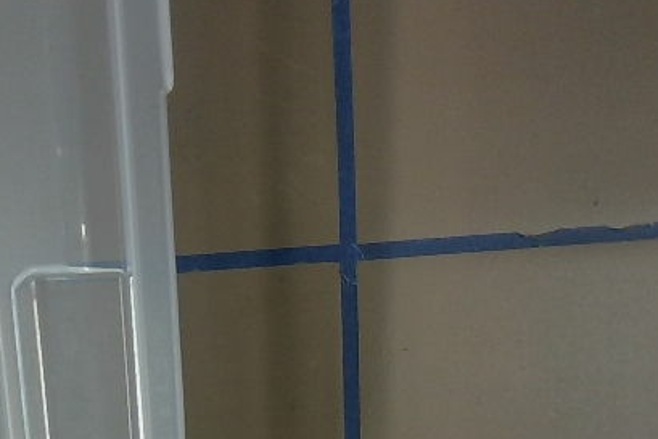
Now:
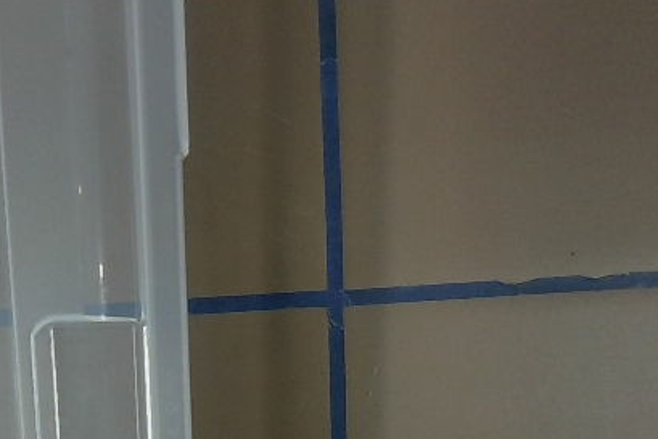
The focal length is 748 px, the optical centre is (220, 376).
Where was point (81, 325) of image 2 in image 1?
[64, 277]
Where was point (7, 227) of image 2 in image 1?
out of view
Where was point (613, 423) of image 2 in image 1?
[632, 379]
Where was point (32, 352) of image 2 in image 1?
[14, 309]
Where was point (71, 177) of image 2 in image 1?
[50, 119]
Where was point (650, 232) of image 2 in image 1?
out of view
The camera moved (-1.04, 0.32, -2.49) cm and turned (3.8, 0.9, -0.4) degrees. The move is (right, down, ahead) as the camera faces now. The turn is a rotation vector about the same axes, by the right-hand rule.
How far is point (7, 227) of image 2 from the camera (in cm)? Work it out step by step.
Same point in image 1: out of view, so can't triangulate
Depth ≈ 43.0 cm
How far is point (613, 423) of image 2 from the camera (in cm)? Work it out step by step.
Same point in image 1: (632, 379)
Lens distortion: small
Corrected for the turn = (632, 379) rotated by (-3.8, -0.9, 0.4) degrees = (618, 431)
Disparity in y = 431 - 423 = 8 px, too small to triangulate
Depth ≈ 48.9 cm
